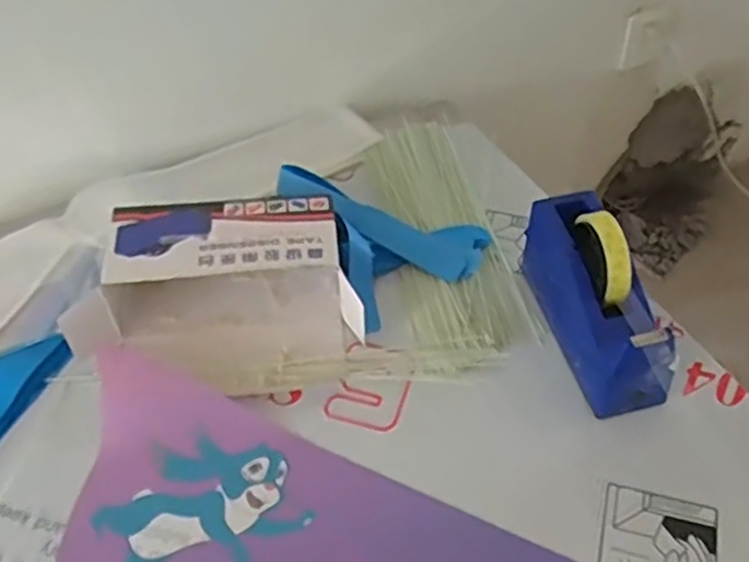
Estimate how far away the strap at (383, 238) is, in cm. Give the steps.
Edge pixels: (276, 190), (484, 259)
Actual size: about 23.4 cm
Size in pixels = sqrt((484 - 276)^2 + (259 - 190)^2) = 219 px
Focal length: about 740 px
Depth = focal length * actual size / size in pixels = 740 * 23.4 / 219 = 79.1 cm
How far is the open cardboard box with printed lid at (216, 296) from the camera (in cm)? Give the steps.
Edge pixels: (100, 294), (356, 294)
Actual size: about 24.2 cm
Size in pixels = 356 - 100 = 256 px
Depth = focal length * actual size / size in pixels = 740 * 24.2 / 256 = 70.0 cm
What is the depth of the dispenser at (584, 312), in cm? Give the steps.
Edge pixels: (545, 198), (650, 407)
Actual size: about 21.6 cm
Size in pixels = sqrt((650 - 545)^2 + (407 - 198)^2) = 234 px
Depth = focal length * actual size / size in pixels = 740 * 21.6 / 234 = 68.3 cm
